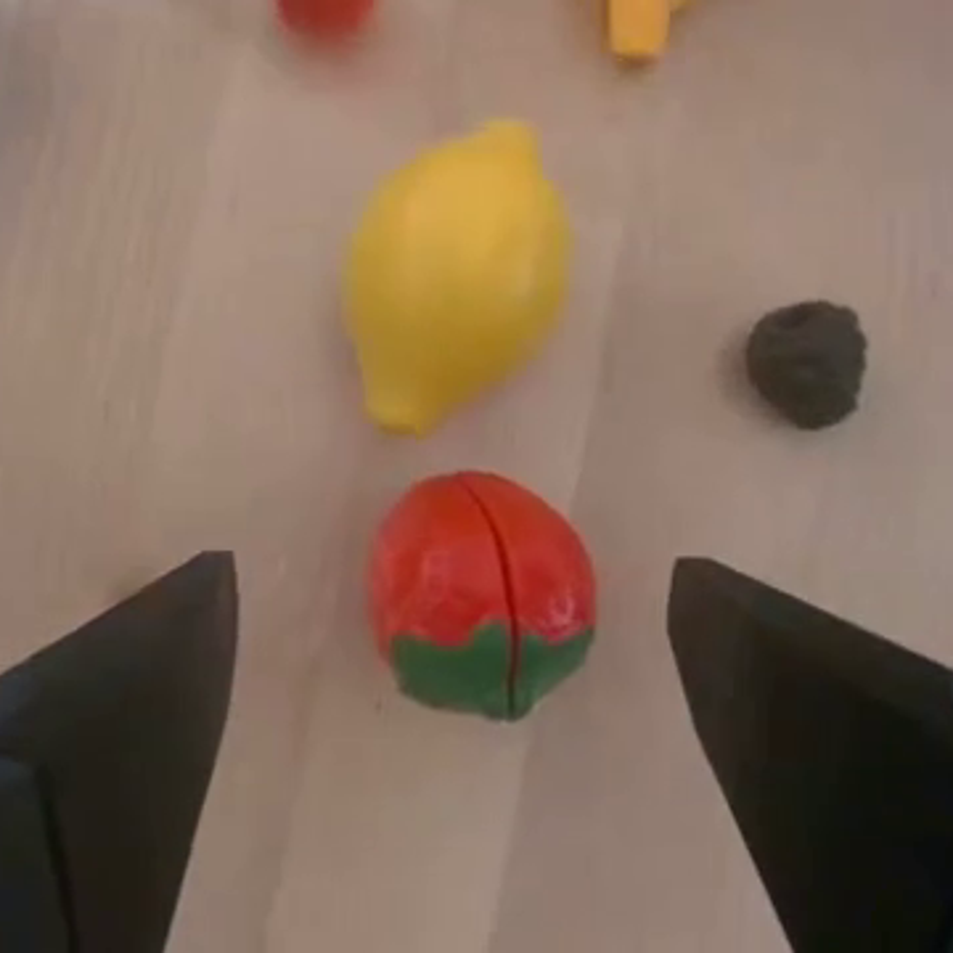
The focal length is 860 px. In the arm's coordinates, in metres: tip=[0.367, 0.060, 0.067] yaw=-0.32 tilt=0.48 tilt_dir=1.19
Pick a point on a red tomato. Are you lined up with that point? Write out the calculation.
Red tomato: at (483, 594)
Going straight down, the gripper lands at: (424, 607)
Offset right in the image ≈ 0.010 m
Offset up in the image ≈ 0.002 m
Image right, in the arm's axes = (cos(yaw), sin(yaw)) = (cos(-0.32), sin(-0.32)) = (0.949, -0.315)
Image up, in the arm's axes = (-sin(yaw), cos(yaw)) = (0.315, 0.949)
Move = offset right × image right + offset up × image up = 0.010 × (0.949, -0.315) + 0.002 × (0.315, 0.949) = (0.010, -0.001) m
Target = tip + move = (0.367, 0.060) + (0.010, -0.001) = (0.377, 0.059) m
Distance to move = √(0.010² + (-0.001)²) = 0.010 m
Lined up (within 0.02 m)? 0.010 < 0.02, so yes
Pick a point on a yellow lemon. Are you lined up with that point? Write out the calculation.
Yellow lemon: at (451, 271)
Going straight down, the gripper lands at: (424, 607)
Offset right in the image ≈ 0.004 m
Offset up in the image ≈ 0.058 m
Image right, in the arm's axes = (cos(yaw), sin(yaw)) = (cos(-0.32), sin(-0.32)) = (0.949, -0.315)
Image up, in the arm's axes = (-sin(yaw), cos(yaw)) = (0.315, 0.949)
Move = offset right × image right + offset up × image up = 0.004 × (0.949, -0.315) + 0.058 × (0.315, 0.949) = (0.022, 0.054) m
Target = tip + move = (0.367, 0.060) + (0.022, 0.054) = (0.389, 0.114) m
Distance to move = √(0.022² + 0.054²) = 0.058 m
Lined up (within 0.02 m)? 0.058 ≥ 0.02, so no
